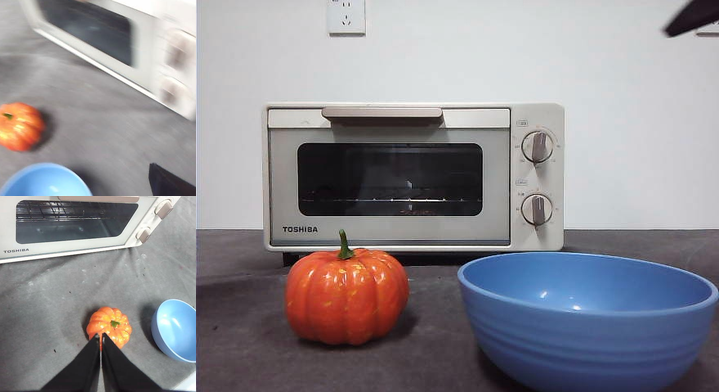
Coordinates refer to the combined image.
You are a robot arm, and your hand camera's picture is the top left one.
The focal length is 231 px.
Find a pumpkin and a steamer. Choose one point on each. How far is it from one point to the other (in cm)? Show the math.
Pumpkin: at (16, 125), depth: about 36.9 cm
Steamer: at (120, 39), depth: about 32.8 cm
Offset across the image: about 19.9 cm
Depth offset = 36.9 - 32.8 = 4.1 cm
Straight-line distance = sqrt(offset across the image^2 + depth offset^2) = sqrt(19.9^2 + 4.1^2) = 20.3 cm
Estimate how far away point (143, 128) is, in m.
0.377
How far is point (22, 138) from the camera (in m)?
0.368
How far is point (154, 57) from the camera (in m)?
0.298
